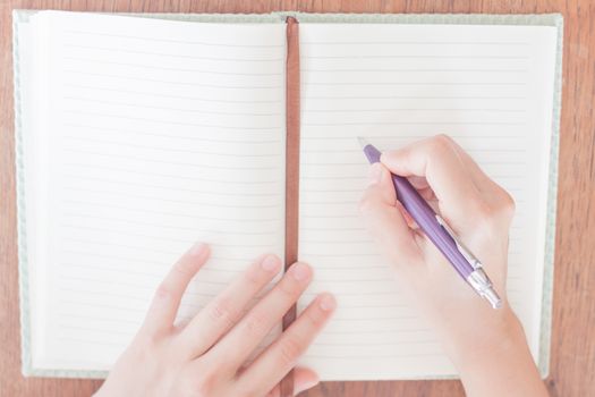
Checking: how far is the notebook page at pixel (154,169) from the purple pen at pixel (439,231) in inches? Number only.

6.8

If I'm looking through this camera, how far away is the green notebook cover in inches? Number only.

24.7

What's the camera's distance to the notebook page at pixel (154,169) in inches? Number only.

24.7

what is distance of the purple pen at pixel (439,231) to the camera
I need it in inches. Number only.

22.4

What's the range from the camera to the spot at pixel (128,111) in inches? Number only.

24.6

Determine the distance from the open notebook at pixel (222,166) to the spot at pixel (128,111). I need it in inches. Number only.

2.5

